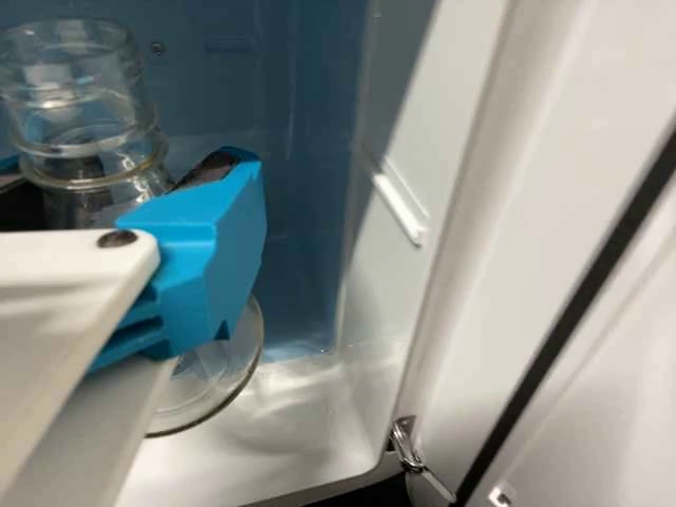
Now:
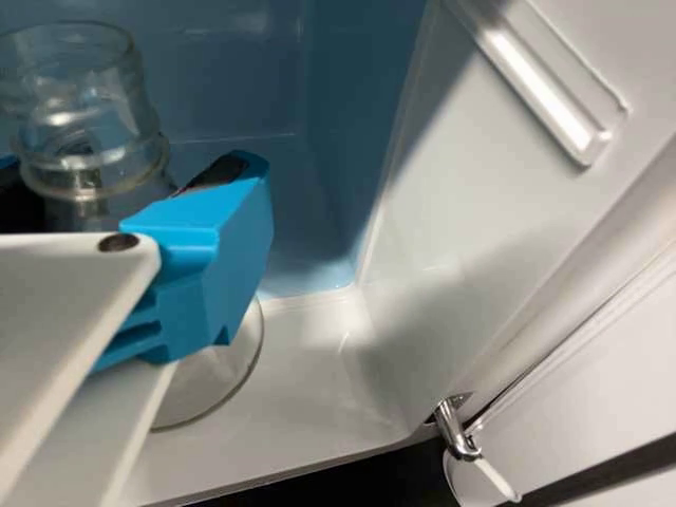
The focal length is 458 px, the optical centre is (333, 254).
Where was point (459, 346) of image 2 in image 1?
[392, 374]
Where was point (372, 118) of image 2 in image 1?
[333, 222]
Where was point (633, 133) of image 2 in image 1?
[429, 228]
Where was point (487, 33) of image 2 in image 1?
[376, 177]
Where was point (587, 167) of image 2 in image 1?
[420, 245]
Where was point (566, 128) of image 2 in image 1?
[409, 226]
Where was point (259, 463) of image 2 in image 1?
[257, 491]
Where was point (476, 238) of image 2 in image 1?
[389, 294]
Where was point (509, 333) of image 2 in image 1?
[415, 356]
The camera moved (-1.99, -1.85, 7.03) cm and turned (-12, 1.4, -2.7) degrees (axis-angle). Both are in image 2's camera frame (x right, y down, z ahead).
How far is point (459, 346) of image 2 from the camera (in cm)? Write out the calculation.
Same point in image 1: (392, 374)
Lens distortion: small
Without the rotation = (392, 374) rotated by (12, -1.4, 2.7) degrees = (376, 278)
Disparity in x = 376 − 459 = -83 px
Pixels from centre = 376 − 333 = 43 px
Depth = (focal length × move right − pixels from centre × move ahead) / disparity = (458 × (-1.99) − 43 × 7.03) / (-83) = (-911.42 − 302.29) / (-83) = -1213.71 / (-83) = 14.6 cm
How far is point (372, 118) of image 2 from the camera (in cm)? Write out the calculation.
Same point in image 1: (333, 222)
Lens distortion: small
Without the rotation = (333, 222) rotated by (12, -1.4, 2.7) degrees = (325, 122)
Disparity in x = 325 − 372 = -47 px
Pixels from centre = 325 − 333 = -8 px
Depth = (focal length × move right − pixels from centre × move ahead) / disparity = (458 × (-1.99) − (-8) × 7.03) / (-47) = (-911.42 − (-56.24)) / (-47) = -855.18 / (-47) = 18.2 cm
